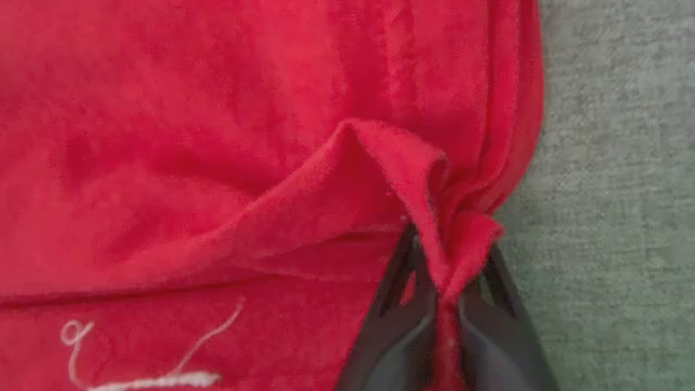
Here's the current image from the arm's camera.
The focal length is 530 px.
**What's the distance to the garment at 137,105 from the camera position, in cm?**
The depth is 10.9 cm.

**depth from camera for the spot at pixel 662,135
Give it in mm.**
Roughly 84 mm.

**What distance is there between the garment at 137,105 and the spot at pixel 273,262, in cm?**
It's about 4.0 cm.

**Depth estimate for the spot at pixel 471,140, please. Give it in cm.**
9.0 cm, roughly.

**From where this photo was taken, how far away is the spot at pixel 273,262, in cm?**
Looks like 10.3 cm.

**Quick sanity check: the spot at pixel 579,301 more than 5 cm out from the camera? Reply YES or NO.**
YES

